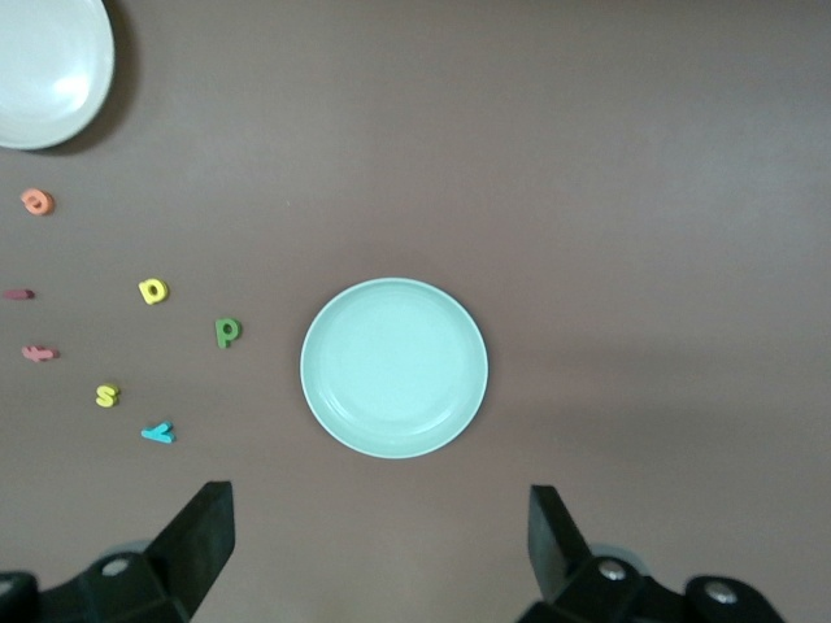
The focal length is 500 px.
Prompt: Hooking the cream-white plate at (46, 66) and towing it leftward across the picture would take it which way, toward the centre or away from the centre?
Response: Away from the centre.

Prompt: Between saying the cream-white plate at (46, 66) is on the photo's right and saying it is on the photo's left, which is accurate, the second or the first?
Response: The second.

